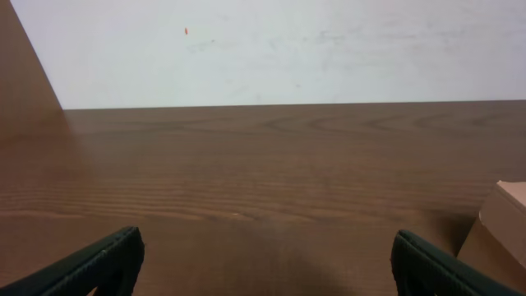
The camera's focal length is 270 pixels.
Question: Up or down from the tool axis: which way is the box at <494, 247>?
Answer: down

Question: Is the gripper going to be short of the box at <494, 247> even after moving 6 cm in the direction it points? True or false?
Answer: true

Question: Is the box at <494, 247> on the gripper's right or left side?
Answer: right

